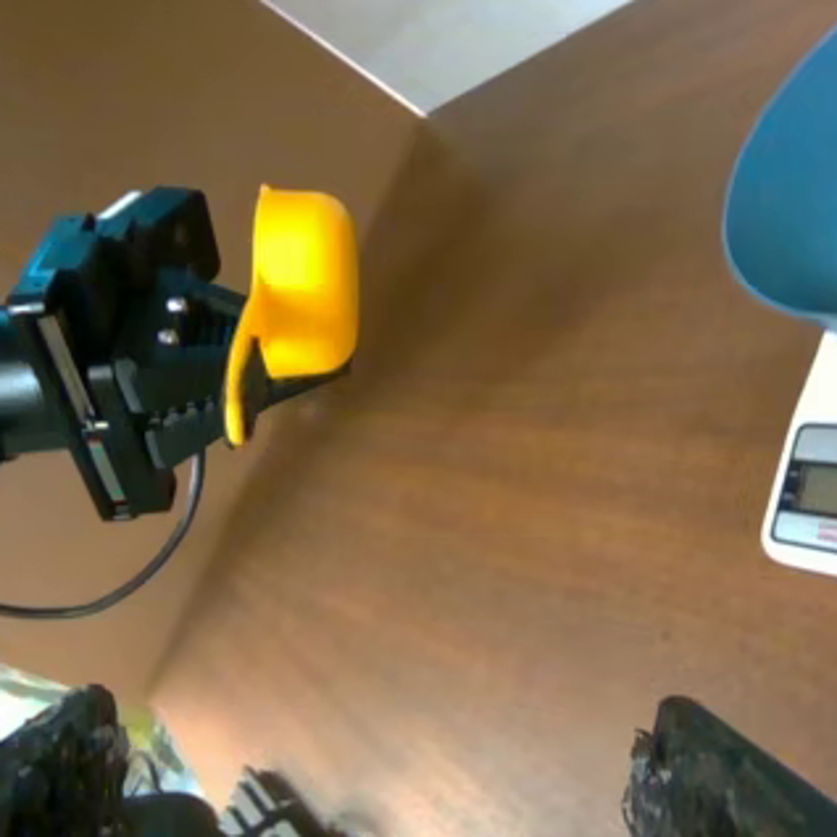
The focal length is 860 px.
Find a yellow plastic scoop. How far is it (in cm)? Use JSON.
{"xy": [301, 306], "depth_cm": 27.0}
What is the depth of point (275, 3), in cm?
103.9
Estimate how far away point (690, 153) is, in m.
0.593
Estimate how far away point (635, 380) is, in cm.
52.9
